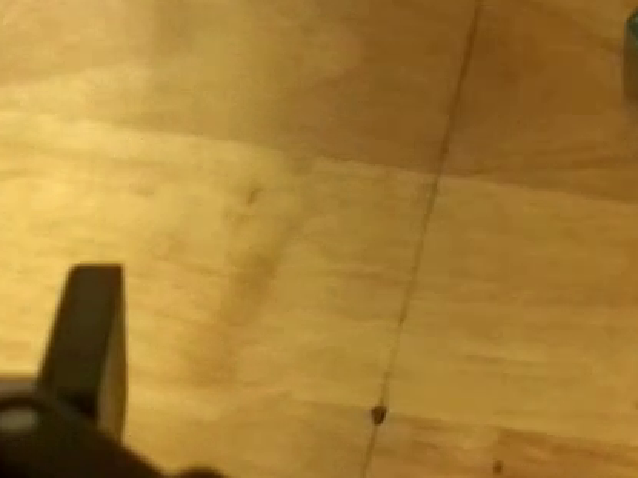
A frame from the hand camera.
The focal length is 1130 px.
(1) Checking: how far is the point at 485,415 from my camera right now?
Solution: 350 mm
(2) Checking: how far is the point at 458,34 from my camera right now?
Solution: 304 mm
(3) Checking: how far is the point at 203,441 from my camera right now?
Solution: 348 mm
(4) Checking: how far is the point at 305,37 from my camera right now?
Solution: 303 mm
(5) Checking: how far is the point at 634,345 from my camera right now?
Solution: 343 mm
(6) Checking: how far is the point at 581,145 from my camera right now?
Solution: 318 mm
